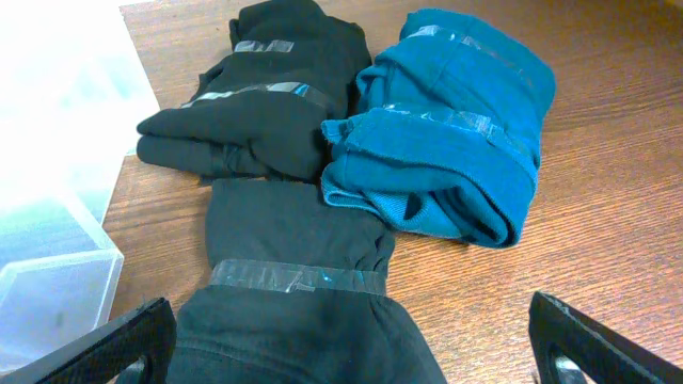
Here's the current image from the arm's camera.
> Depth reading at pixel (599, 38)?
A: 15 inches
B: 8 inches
A: 15 inches
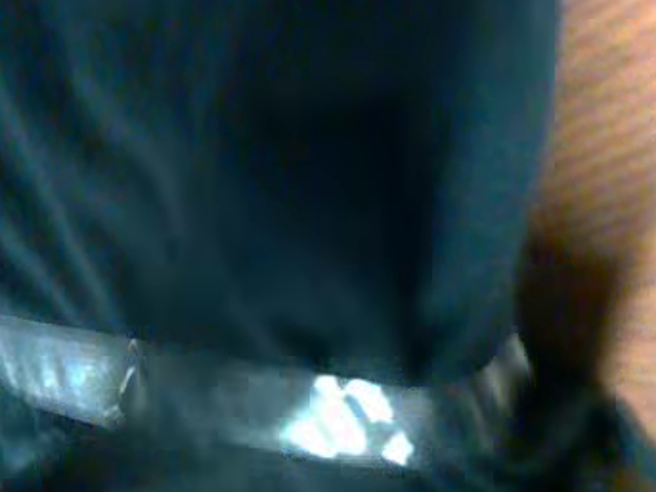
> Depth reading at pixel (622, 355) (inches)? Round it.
3 inches.
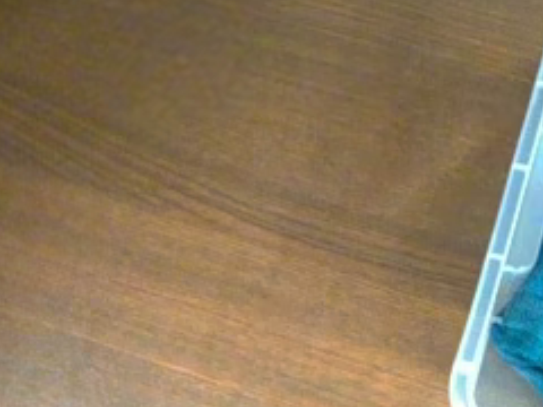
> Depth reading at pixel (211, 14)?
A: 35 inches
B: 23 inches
B: 23 inches
